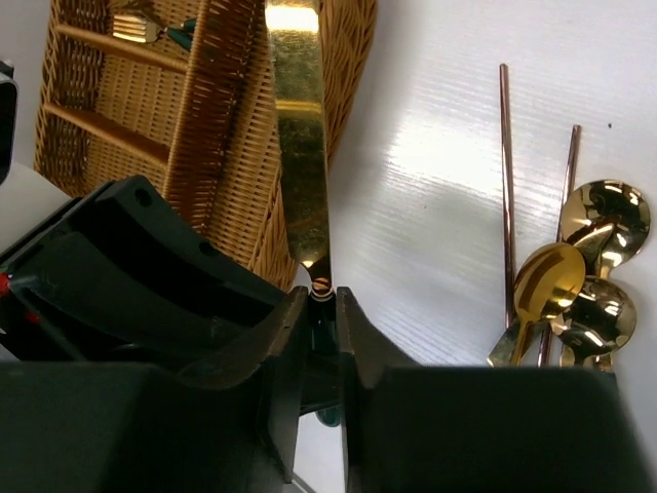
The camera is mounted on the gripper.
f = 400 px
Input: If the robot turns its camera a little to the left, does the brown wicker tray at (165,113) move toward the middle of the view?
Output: yes
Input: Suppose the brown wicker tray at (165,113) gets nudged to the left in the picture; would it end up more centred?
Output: no
